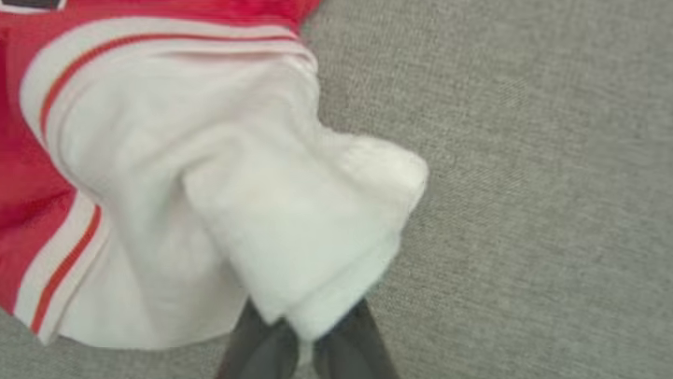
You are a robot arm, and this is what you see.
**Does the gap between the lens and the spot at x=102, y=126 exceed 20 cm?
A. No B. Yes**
A. No

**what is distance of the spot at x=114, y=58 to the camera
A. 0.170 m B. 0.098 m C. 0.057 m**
B. 0.098 m

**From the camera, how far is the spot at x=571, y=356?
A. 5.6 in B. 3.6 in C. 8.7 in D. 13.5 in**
A. 5.6 in

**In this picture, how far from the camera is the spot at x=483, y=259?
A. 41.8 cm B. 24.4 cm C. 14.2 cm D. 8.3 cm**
C. 14.2 cm

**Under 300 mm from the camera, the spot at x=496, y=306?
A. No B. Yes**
B. Yes

